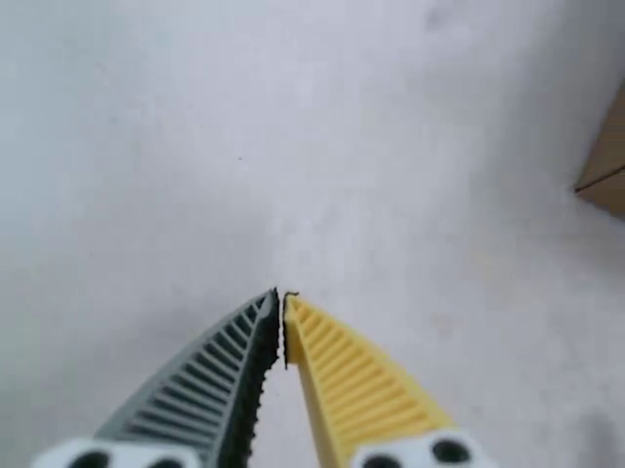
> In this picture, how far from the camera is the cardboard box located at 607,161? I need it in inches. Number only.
6.5
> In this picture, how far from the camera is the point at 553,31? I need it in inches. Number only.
7.8
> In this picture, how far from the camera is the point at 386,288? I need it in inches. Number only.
6.4
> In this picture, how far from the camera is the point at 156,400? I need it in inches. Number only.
3.4
